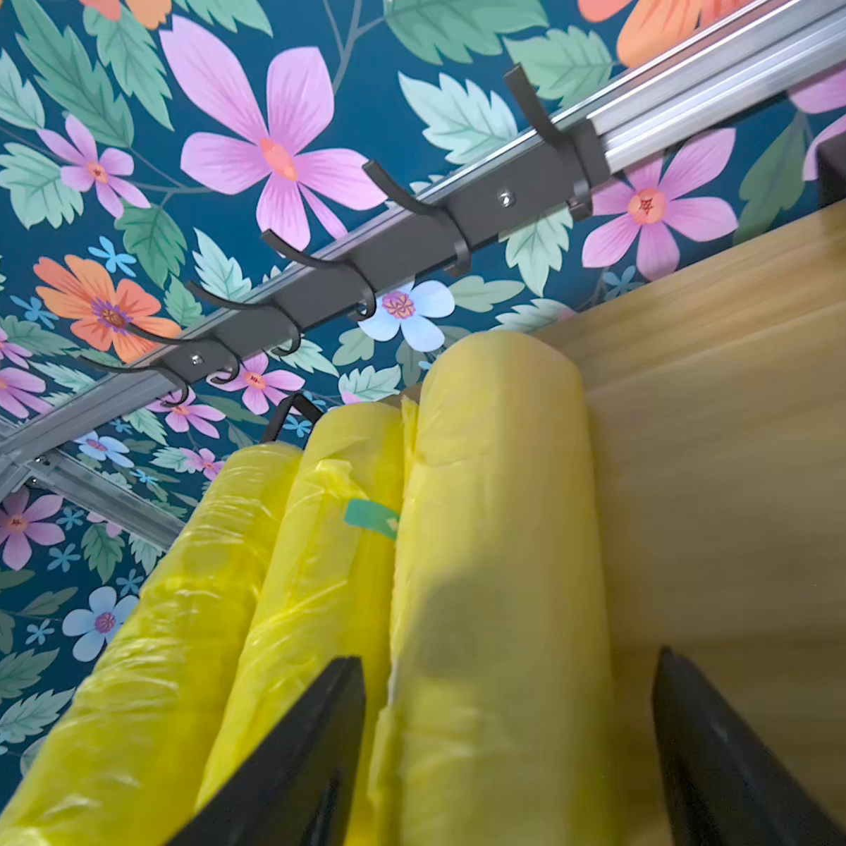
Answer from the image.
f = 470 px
Scanning the photo from the right edge inward, does the yellow roll at [113, 780] show up earlier than the teal sticker at [366, 515]? No
If the yellow roll at [113, 780] tows the teal sticker at [366, 515] behind it, which way is the pair heading in the image, right or left? Left
